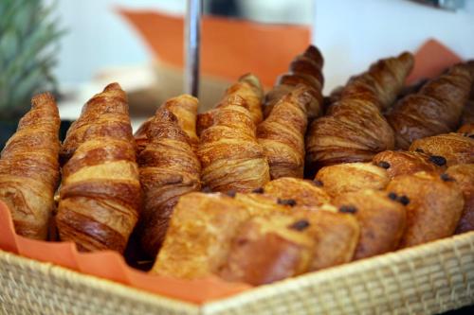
[request] Set the gripper width for the croissant seen at column 100, row 178: how wide is it, in cm? Return JSON.
[reply] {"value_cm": 6.0}
[request] Give me the range from the camera to the croissant seen at column 100, row 178. Measure in cm. Return JSON.
[reply] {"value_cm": 83.7}
